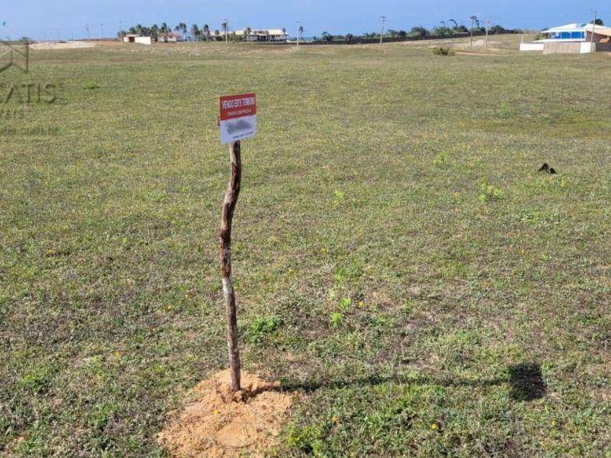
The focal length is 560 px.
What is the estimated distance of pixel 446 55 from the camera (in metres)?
42.4

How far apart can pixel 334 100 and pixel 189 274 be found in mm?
16159

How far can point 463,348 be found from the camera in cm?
469

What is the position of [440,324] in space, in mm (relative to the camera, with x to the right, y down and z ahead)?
(1201, 854, 5062)

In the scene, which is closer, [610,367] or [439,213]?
[610,367]

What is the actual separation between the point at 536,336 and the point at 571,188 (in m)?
5.24

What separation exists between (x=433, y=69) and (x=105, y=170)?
22.1 m

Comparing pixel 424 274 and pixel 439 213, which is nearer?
pixel 424 274

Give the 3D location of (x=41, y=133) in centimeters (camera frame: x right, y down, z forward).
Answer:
(-687, -248, 1446)

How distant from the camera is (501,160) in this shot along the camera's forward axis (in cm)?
1156

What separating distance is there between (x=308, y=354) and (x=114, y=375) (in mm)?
1519

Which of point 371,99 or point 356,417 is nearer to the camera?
point 356,417

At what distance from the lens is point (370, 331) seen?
4939mm

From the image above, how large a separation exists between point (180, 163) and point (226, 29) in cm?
7260

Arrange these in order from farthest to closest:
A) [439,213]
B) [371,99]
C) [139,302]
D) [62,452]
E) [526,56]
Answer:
[526,56] > [371,99] > [439,213] > [139,302] > [62,452]

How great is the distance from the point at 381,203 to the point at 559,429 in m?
5.08

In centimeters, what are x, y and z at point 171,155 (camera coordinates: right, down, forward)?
(-291, -160, 1216)

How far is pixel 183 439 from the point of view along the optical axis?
11.8 feet

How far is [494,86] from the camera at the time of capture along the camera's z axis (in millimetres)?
24025

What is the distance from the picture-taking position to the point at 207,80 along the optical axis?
25134mm

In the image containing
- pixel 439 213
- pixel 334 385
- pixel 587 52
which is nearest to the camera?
pixel 334 385

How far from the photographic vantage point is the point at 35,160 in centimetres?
1138

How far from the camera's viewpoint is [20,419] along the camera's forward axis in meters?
3.75
